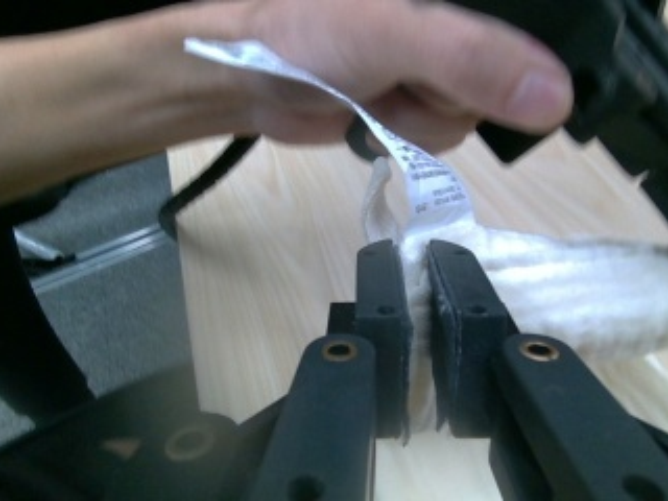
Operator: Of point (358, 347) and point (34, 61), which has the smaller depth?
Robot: It looks like point (358, 347) is nearer.
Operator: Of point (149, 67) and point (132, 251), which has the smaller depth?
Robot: It looks like point (149, 67) is nearer.
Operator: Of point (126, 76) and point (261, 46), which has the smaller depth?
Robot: It looks like point (261, 46) is nearer.
